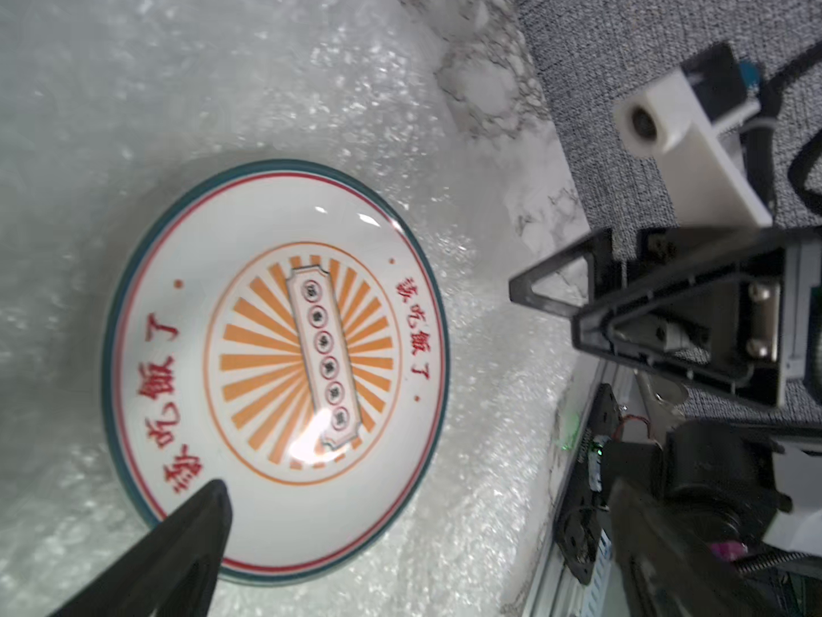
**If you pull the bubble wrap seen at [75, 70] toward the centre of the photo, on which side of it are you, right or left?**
right

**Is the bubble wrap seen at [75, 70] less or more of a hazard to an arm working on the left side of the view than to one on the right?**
more

